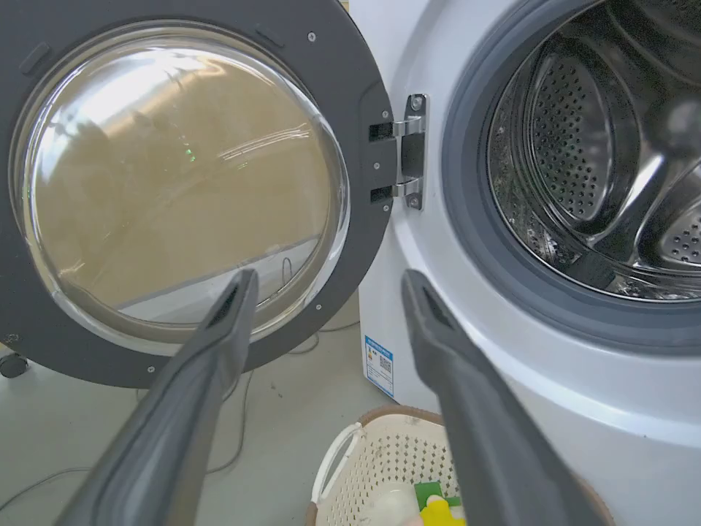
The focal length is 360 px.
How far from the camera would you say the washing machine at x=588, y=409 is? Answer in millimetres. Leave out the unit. 394
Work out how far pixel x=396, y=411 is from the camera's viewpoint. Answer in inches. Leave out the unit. 19.9
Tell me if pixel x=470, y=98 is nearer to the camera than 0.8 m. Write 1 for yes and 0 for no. 1
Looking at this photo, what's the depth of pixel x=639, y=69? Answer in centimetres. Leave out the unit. 55.4
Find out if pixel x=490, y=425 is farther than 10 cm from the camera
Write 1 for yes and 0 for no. 0
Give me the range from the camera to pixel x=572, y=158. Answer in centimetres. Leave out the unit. 67.3
